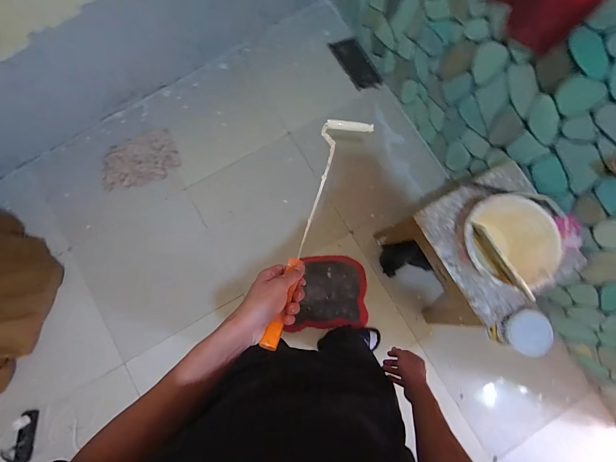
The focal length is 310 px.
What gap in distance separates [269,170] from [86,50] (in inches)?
35.85

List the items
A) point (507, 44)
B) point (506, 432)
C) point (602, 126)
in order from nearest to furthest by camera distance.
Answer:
point (602, 126)
point (507, 44)
point (506, 432)

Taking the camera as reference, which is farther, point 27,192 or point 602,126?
point 27,192

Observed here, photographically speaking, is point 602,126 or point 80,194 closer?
point 602,126

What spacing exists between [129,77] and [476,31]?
58.53 inches

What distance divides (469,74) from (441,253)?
2.223 ft

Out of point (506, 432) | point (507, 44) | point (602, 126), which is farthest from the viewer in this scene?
point (506, 432)

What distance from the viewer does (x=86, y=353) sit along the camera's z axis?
4.950 ft

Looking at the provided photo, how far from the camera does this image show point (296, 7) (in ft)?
5.306

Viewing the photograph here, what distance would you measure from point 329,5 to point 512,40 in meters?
0.962

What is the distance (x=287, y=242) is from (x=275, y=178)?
13.14 inches

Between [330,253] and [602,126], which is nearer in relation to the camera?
[602,126]

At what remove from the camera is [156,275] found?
1522 mm

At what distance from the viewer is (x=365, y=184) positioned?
154.1 centimetres

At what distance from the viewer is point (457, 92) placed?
125.8 cm

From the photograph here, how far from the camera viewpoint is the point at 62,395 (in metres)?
1.425

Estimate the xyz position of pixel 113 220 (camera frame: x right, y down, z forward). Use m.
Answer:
(-0.967, -0.052, 1.539)

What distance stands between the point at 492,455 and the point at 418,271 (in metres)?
0.831

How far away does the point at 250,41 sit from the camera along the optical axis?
5.312 feet

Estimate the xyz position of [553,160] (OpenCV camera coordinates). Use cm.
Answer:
(81.6, -23.5, 103.0)

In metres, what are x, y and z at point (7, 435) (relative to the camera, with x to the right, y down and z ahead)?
(-1.247, 0.849, 1.286)

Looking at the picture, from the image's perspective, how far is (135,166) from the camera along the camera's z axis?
1.534m

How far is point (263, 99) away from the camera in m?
1.684
